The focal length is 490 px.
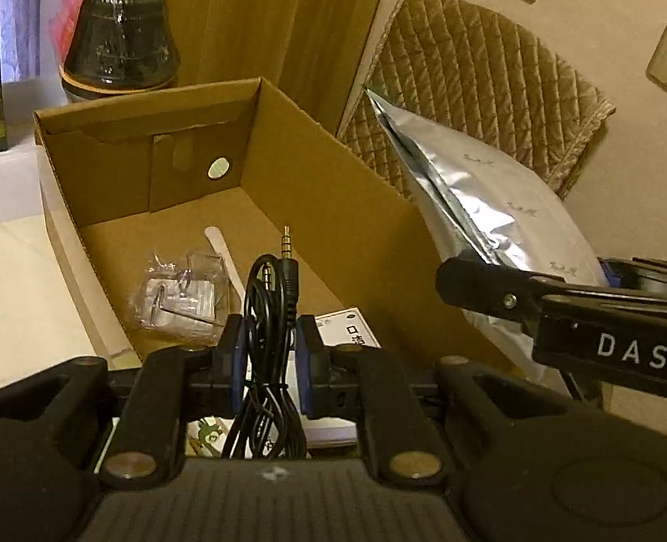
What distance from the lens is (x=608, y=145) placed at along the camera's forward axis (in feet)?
2.072

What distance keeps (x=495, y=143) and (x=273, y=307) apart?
2.114ft

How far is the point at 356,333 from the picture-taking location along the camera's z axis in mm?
373

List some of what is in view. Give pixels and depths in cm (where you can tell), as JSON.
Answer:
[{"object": "coiled black audio cable", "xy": [267, 315]}, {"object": "white stick", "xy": [226, 254], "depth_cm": 42.1}, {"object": "white card", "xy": [349, 328], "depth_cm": 37.4}, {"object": "pouch", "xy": [485, 198], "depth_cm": 18.7}, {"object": "open cardboard box", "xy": [349, 179], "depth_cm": 37.5}, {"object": "clear plastic bag", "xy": [179, 296]}]

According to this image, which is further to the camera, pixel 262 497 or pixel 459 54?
pixel 459 54

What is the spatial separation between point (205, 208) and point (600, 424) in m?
0.438

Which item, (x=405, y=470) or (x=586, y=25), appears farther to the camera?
(x=586, y=25)

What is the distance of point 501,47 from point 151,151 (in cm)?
54.9

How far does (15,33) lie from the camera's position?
3.440 ft

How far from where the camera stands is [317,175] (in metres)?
0.402

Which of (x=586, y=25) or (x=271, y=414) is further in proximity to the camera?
(x=586, y=25)

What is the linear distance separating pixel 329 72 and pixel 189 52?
12.89 inches

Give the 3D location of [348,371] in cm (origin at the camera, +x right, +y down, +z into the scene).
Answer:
(0.4, 2.3, 10.9)

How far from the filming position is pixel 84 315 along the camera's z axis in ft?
0.993

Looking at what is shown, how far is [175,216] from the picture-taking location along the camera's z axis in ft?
1.456

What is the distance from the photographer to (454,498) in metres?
0.060

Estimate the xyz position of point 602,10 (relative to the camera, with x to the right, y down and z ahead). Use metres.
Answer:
(0.407, -0.358, 0.556)

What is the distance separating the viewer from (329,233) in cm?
41.6
